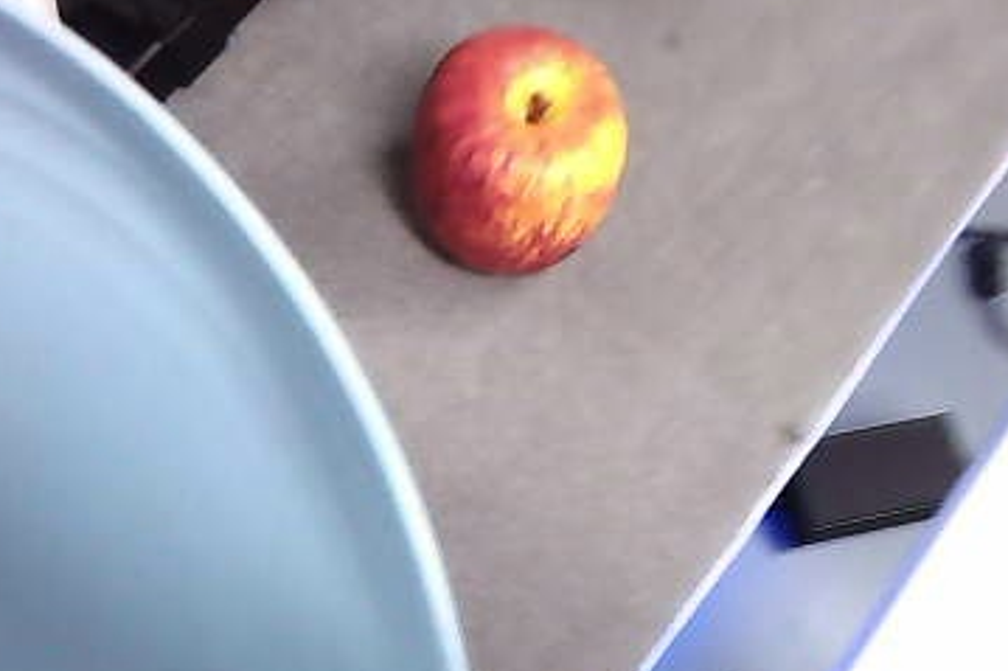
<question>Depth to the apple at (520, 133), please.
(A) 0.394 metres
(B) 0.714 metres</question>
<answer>A</answer>
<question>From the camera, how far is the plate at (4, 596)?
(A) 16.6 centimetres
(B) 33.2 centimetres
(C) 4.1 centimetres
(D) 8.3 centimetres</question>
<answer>A</answer>
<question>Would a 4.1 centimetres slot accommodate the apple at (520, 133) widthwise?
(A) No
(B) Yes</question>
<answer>A</answer>
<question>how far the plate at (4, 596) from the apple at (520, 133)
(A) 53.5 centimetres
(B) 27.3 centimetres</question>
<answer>B</answer>
